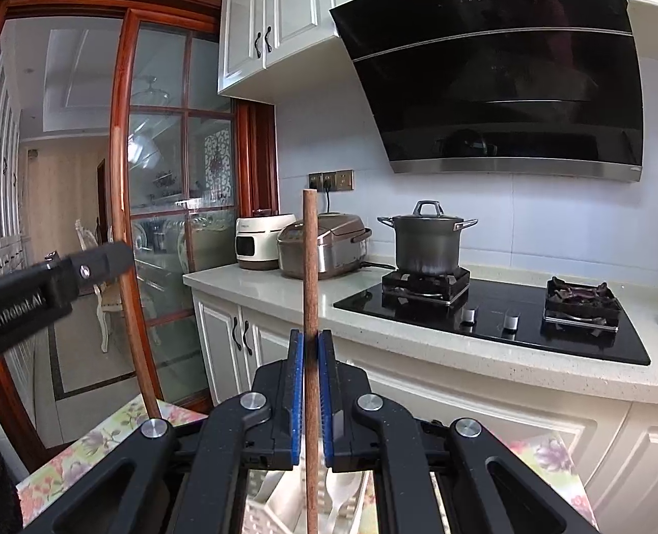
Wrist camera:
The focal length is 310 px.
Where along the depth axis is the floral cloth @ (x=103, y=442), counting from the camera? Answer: 37.7 cm
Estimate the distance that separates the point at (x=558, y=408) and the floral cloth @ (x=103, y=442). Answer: 83.4 cm
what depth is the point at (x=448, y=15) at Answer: 60.8 cm
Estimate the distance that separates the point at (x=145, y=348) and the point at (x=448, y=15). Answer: 169.8 cm
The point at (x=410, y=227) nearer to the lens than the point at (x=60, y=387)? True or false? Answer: True
